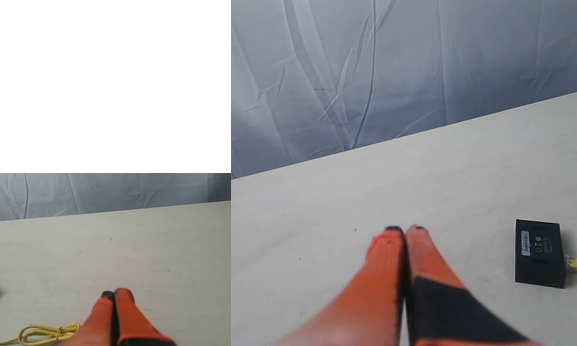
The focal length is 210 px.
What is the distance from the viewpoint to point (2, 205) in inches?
33.12

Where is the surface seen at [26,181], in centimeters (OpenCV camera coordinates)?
(-32.6, -28.7, 77.3)

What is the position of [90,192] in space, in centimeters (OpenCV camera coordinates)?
(-9.2, -24.4, 76.7)

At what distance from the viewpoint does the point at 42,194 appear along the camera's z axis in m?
0.795

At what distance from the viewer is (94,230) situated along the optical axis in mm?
592

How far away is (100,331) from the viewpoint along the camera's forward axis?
78mm

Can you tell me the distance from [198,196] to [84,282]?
546 millimetres

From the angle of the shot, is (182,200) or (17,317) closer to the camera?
(17,317)

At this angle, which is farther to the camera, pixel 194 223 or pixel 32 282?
pixel 194 223

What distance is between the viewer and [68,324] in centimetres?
33.7

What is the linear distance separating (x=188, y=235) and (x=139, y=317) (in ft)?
1.517

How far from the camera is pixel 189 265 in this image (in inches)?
16.59

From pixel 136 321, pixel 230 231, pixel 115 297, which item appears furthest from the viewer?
pixel 230 231

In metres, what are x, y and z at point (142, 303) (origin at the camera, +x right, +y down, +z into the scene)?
(0.045, 0.073, 0.358)

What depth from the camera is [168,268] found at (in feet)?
1.385

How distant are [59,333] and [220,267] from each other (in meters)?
0.308

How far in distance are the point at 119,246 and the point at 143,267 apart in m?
0.099

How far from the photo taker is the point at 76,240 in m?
0.558

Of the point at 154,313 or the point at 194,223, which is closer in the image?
the point at 154,313

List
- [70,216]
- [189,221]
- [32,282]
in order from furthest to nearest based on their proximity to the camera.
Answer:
[70,216], [189,221], [32,282]

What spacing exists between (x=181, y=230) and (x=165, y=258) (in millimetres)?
126

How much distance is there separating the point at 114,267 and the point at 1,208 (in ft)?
2.145

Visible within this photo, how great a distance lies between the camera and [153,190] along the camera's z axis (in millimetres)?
737
